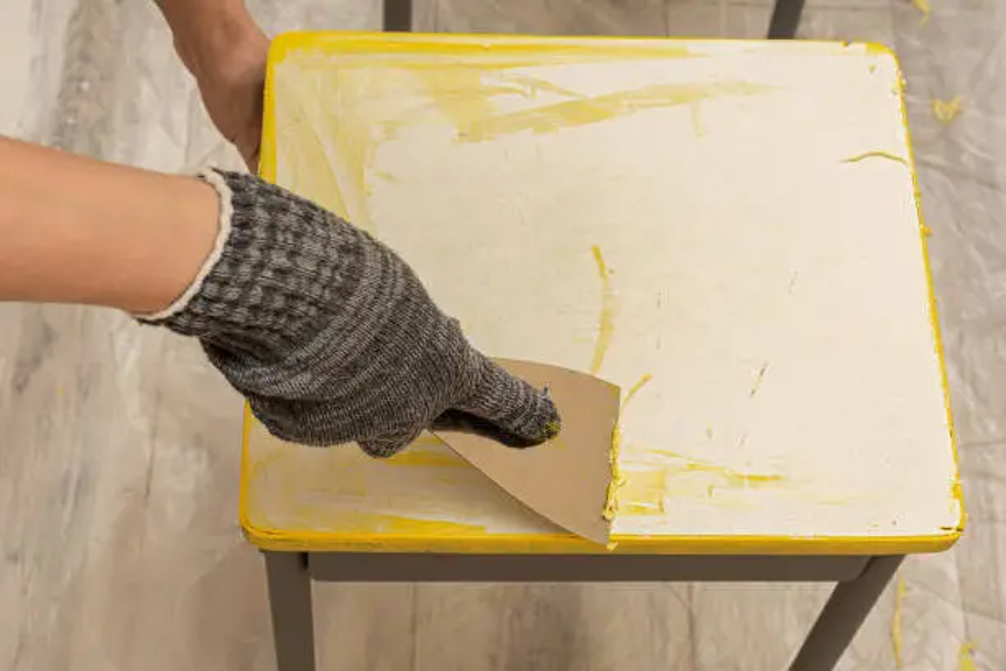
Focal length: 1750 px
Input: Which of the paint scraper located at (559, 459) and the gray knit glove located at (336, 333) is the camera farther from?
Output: The paint scraper.
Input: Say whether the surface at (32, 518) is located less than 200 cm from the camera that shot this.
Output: Yes.
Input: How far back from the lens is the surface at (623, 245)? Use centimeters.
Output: About 112.2 cm.
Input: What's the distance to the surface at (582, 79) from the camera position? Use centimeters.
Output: About 117.3 cm.
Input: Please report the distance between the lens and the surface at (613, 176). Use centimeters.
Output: About 114.2 cm.
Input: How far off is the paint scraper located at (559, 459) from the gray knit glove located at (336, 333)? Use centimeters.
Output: About 23.3 cm.
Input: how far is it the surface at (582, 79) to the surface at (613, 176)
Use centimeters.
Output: About 7.7 cm.
